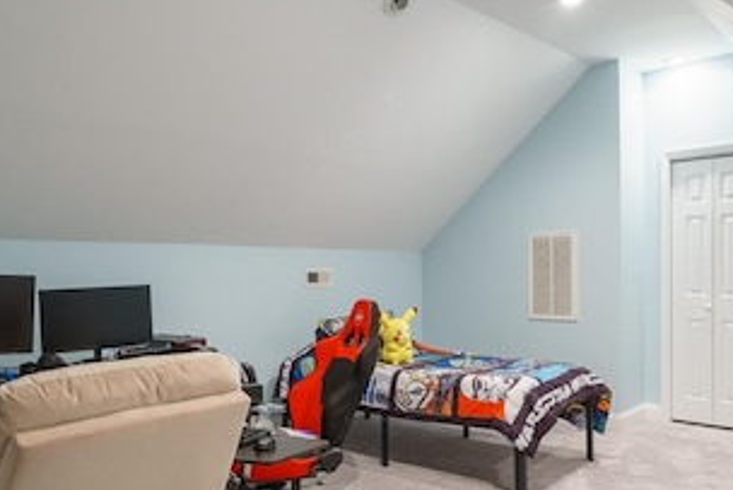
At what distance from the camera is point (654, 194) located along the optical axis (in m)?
5.82

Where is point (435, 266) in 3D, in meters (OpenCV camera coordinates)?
(0.64, 0.22, 6.65)

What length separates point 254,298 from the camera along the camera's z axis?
5208 millimetres

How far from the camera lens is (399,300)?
6.49 m

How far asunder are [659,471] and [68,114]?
13.1ft

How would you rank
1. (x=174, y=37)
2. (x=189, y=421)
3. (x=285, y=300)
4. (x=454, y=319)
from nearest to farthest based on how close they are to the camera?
(x=189, y=421) < (x=174, y=37) < (x=285, y=300) < (x=454, y=319)

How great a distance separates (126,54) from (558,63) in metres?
3.45

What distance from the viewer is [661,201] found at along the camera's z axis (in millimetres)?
5750

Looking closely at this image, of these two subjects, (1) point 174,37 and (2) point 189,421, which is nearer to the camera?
(2) point 189,421

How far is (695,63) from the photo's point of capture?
5.65 metres

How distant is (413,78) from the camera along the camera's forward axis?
477cm

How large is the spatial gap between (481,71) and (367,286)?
2095 millimetres

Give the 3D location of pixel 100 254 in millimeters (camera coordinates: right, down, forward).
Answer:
(-1688, 66, 4277)

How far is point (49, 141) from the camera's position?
140 inches

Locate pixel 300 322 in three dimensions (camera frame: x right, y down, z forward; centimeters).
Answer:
(-55, 63, 553)

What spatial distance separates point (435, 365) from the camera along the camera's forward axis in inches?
186

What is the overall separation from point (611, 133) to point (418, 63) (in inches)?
74.0

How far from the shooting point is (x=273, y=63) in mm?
3972

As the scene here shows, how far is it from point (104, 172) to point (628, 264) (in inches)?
156

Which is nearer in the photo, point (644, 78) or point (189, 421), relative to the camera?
point (189, 421)

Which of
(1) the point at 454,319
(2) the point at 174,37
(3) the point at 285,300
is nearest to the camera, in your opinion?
(2) the point at 174,37

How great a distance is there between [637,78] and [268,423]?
4.33 m

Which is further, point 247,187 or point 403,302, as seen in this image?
point 403,302
